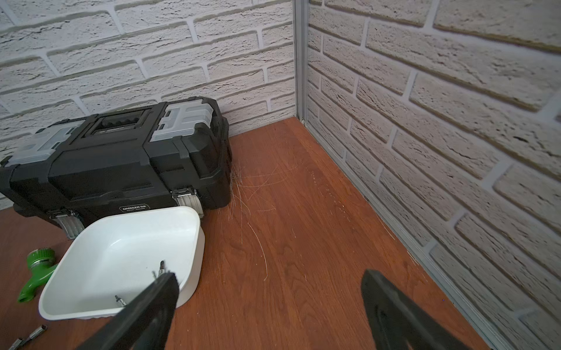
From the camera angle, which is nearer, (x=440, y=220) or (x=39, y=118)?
(x=440, y=220)

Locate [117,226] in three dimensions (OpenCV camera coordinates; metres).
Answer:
(-0.315, 0.105, 0.402)

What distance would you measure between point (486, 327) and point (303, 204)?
0.329 metres

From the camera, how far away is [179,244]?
0.400 m

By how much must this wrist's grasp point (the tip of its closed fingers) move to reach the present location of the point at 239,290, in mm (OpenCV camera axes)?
(-56, 139, 244)

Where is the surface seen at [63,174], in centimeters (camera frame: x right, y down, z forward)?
(-36.4, 0.5, 34.3)

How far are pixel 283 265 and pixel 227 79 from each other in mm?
481

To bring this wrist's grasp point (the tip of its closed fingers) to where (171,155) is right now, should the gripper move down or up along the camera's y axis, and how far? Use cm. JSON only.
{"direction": "up", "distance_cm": 7.7}

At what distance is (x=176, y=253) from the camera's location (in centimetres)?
38.8

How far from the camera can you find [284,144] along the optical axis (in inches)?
22.79

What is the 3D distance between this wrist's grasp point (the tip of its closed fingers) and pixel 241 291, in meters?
0.284

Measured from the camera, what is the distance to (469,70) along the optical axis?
0.224 m

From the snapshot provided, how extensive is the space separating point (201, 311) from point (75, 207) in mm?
309

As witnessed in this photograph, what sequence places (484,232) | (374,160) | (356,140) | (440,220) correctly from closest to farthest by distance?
1. (484,232)
2. (440,220)
3. (374,160)
4. (356,140)

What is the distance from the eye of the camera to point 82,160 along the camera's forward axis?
0.346 meters

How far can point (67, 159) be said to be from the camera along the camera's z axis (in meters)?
0.351

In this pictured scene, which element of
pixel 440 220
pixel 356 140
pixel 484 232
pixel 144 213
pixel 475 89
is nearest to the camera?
pixel 475 89

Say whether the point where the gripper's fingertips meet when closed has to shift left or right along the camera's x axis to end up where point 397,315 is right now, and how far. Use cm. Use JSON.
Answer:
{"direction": "right", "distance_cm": 4.9}

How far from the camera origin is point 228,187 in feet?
1.494

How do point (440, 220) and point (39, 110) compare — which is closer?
point (440, 220)

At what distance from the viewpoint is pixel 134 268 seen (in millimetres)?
379

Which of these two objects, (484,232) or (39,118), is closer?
(484,232)

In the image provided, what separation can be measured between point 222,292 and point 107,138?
0.345 m

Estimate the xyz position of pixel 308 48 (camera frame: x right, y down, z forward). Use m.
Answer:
(0.102, -0.319, 0.542)

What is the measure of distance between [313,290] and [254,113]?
1.668 feet

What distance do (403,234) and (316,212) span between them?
188 mm

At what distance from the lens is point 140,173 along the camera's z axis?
35.4 centimetres
